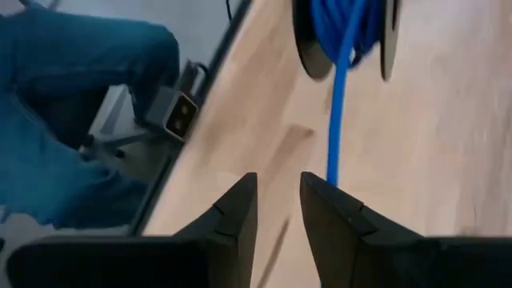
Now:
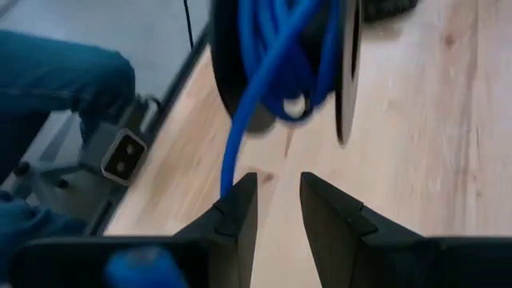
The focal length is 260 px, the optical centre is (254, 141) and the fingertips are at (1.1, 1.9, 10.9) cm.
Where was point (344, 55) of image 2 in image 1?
[387, 2]
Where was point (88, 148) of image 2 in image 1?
[150, 109]
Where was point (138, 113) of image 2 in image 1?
[190, 77]
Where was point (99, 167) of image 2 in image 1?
[162, 124]
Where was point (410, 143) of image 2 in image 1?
[456, 97]
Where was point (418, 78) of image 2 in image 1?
[471, 30]
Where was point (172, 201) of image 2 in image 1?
[223, 156]
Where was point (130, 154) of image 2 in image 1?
[185, 114]
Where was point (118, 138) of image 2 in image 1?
[175, 98]
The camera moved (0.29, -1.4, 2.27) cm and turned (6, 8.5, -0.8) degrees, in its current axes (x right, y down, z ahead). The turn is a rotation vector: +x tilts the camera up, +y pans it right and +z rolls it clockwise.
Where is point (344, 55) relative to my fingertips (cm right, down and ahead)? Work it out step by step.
Same point in image 1: (387, 2)
Lens distortion: too large to triangulate
Estimated depth: about 7.3 cm
Right of the camera = (x - centre x) * depth / focal length = (344 - 254) * 7.3 / 260 = 2.5 cm
Down from the camera = (y - centre y) * depth / focal length = (55 - 141) * 7.3 / 260 = -2.4 cm
Offset = (right, down, depth) - fingertips = (2.5, -2.4, 7.3) - (1.1, 1.9, 10.9) = (1.4, -4.3, -3.6) cm
Between the fingers? no
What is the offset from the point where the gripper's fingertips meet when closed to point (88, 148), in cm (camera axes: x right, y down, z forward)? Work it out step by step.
Same point in image 1: (150, 109)
Lens distortion: small, but the parallax is too slight for a reliable depth
Estimated depth: about 22.3 cm
Right of the camera: about -14.4 cm
Down from the camera: about 0.6 cm
Offset = (right, down, depth) - fingertips = (-14.4, 0.6, 22.3) - (1.1, 1.9, 10.9) = (-15.5, -1.3, 11.4) cm
Between the fingers? no
